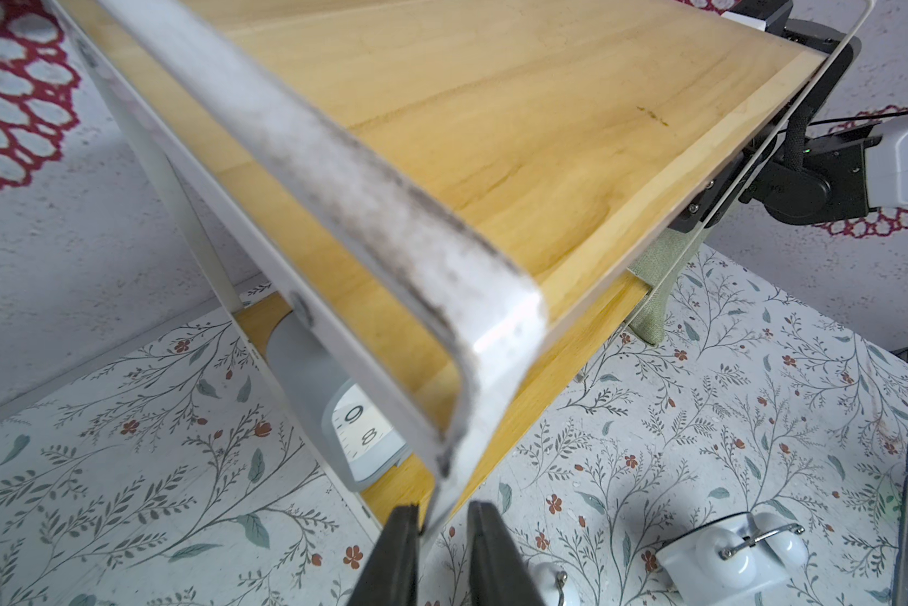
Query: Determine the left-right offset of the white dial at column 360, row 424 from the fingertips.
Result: 4.0 cm left
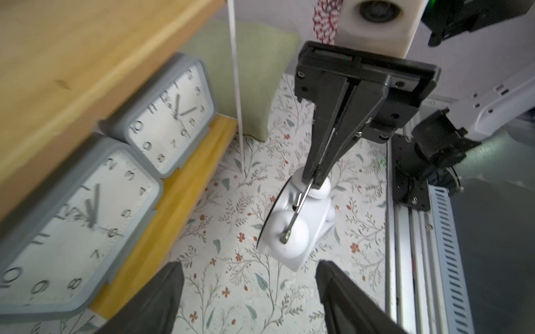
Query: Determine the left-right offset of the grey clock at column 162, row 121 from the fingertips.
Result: 10.4 cm left
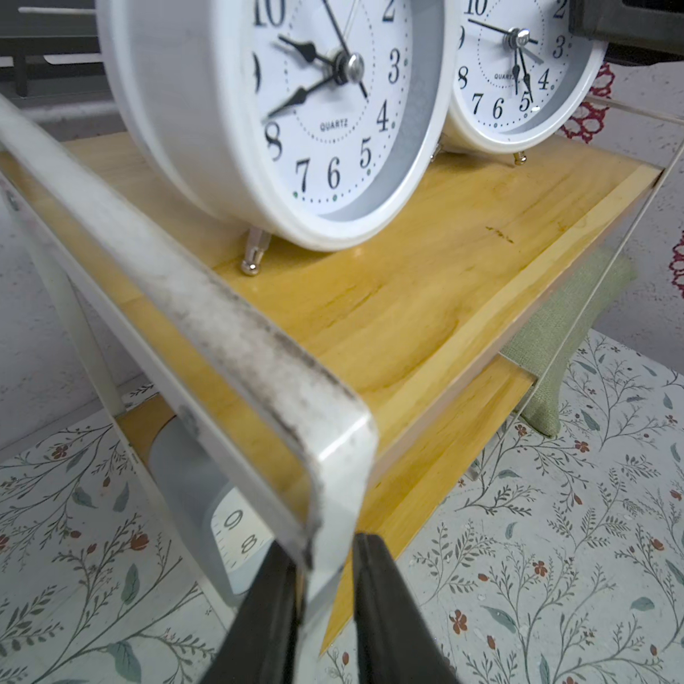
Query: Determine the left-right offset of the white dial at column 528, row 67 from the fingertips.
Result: 9.1 cm right
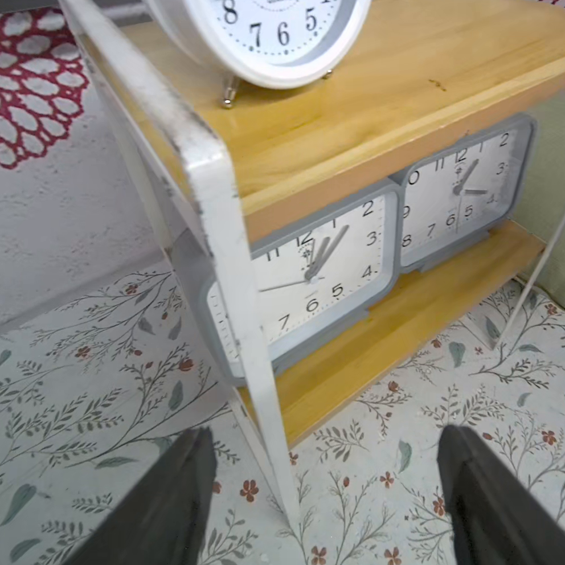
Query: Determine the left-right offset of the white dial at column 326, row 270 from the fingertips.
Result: 0.6 cm left
